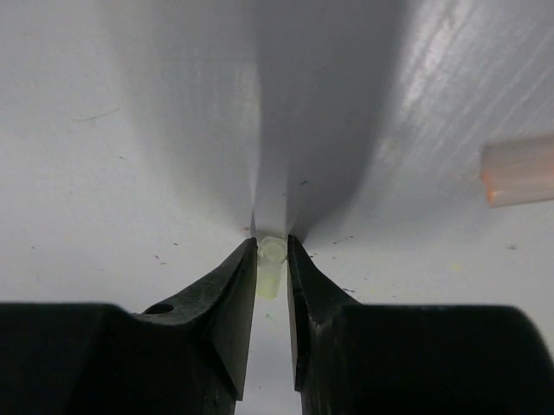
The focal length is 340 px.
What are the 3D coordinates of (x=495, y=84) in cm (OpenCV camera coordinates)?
(5.1, -2.9, 8.1)

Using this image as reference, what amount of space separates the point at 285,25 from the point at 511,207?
0.297 feet

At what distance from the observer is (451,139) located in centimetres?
9.5

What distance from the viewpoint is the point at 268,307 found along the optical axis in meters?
0.206

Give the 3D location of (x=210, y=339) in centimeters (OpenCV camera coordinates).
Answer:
(-1.5, 2.8, 7.1)

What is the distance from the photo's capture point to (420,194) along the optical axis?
0.113 metres

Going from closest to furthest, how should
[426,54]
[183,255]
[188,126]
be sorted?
[426,54] → [188,126] → [183,255]

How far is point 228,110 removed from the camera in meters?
0.101

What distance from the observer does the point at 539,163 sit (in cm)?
9.4

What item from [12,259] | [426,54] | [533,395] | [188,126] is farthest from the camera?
[12,259]

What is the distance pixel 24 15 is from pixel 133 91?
3.1cm

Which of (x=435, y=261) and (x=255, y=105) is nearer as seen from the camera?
(x=255, y=105)

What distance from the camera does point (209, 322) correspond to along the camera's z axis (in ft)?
0.233

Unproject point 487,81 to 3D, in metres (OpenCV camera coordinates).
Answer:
(0.049, -0.030, 0.081)

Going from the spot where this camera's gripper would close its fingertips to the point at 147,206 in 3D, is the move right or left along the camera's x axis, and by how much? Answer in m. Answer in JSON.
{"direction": "left", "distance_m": 0.054}

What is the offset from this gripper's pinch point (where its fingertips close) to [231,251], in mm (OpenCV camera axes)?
(-20, 3, 14)

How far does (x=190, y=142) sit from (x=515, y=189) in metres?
0.104

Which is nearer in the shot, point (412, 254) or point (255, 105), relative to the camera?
point (255, 105)

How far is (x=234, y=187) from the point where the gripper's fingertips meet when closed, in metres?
0.036

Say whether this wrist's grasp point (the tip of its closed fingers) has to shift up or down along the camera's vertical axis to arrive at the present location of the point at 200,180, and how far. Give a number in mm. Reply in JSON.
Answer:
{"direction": "up", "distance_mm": 28}

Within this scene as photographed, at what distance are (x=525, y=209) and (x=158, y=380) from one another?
0.116 metres

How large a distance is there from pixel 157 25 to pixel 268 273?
0.387ft

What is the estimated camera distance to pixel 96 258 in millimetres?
200

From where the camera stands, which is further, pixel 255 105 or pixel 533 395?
pixel 255 105

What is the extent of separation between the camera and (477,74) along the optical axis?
80 mm

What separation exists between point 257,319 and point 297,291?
0.141 metres

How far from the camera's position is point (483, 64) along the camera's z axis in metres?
0.078
